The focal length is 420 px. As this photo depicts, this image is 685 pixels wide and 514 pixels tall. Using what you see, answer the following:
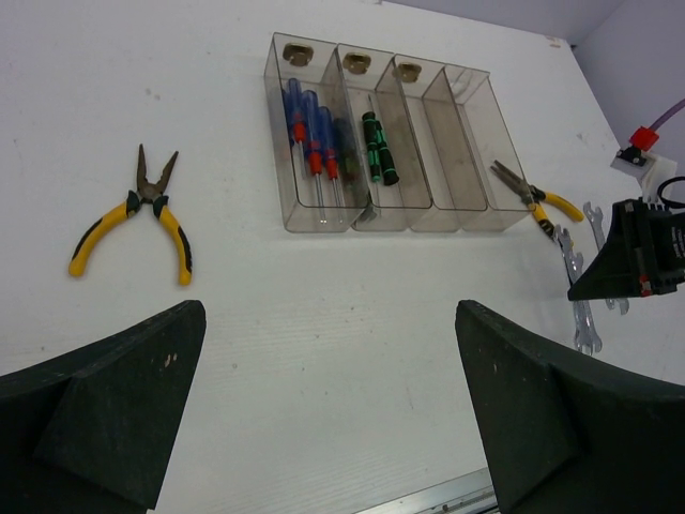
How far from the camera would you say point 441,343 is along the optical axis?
0.46 m

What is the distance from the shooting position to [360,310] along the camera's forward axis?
44.3cm

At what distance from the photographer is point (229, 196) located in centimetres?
44.0

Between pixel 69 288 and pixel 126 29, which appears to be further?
pixel 126 29

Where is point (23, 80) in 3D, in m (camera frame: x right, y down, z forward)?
(-0.317, -0.179, 0.407)

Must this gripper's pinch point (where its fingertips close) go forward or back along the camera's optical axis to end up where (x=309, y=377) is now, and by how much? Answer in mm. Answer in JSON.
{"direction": "forward", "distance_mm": 247}

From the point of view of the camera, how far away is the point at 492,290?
20.38 inches

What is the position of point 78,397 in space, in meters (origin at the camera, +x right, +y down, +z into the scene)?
(-0.052, 0.026, 0.080)

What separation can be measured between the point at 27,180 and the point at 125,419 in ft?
1.25

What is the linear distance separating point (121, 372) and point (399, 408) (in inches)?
14.11

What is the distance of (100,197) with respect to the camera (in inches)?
15.37

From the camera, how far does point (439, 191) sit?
553 mm

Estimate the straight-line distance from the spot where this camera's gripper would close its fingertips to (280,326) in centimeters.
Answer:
26.6

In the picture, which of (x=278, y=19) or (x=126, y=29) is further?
(x=278, y=19)

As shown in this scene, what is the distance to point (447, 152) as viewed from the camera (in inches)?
22.64

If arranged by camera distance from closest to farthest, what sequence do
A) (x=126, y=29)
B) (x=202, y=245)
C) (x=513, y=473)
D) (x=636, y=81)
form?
(x=513, y=473) → (x=202, y=245) → (x=126, y=29) → (x=636, y=81)

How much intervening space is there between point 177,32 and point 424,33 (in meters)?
0.39

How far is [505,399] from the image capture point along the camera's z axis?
105 mm

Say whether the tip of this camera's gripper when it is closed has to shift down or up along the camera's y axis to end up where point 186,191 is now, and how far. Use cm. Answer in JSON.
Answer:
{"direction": "up", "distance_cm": 8.9}

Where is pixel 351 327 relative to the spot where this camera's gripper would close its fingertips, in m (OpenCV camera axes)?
(0.012, 0.050, 0.282)

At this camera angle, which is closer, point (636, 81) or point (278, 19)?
point (278, 19)

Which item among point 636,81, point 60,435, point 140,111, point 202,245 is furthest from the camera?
point 636,81

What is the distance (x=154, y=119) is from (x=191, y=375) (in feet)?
1.28

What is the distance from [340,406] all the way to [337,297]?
109 millimetres

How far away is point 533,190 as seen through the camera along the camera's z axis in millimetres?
609

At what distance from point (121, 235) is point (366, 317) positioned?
25.1 cm

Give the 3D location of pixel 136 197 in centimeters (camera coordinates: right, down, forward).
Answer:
(-19.8, -6.2, 39.3)
